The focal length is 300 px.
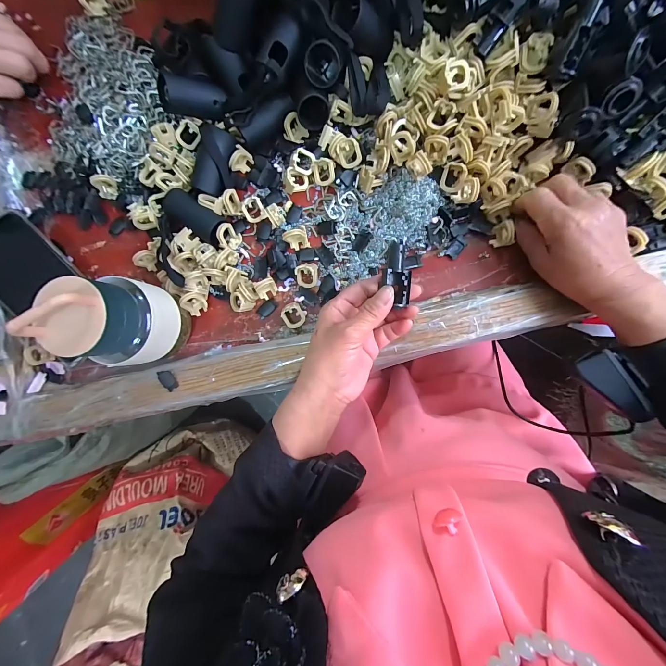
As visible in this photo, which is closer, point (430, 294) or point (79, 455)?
point (430, 294)

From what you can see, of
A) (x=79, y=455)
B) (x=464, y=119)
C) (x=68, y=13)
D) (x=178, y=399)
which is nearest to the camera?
(x=464, y=119)

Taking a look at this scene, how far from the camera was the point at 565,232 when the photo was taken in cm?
23.5

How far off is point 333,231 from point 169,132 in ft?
0.637

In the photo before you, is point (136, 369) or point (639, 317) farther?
point (136, 369)

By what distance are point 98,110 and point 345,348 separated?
368mm

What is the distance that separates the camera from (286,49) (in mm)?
264

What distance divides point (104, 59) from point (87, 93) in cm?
4.5

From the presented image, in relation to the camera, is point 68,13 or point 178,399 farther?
point 68,13

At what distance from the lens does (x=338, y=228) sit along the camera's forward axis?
1.016ft

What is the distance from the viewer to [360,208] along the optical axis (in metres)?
0.307

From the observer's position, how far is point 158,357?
28.8 cm

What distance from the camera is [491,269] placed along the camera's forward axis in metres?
0.298

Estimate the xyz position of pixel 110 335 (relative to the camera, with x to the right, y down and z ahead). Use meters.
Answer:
(-0.172, 0.002, 0.230)

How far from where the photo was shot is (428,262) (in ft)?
1.001

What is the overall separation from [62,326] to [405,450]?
0.995 feet

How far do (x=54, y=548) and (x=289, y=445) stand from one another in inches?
29.93

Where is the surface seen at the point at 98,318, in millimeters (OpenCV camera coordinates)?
(-171, -11, 217)

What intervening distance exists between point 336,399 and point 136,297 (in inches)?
7.63

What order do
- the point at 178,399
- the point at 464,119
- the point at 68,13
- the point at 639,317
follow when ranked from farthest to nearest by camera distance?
the point at 68,13, the point at 178,399, the point at 464,119, the point at 639,317

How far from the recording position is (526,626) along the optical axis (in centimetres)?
12.4

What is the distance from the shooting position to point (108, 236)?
13.21 inches

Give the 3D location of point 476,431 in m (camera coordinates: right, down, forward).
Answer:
(0.145, 0.099, 0.303)
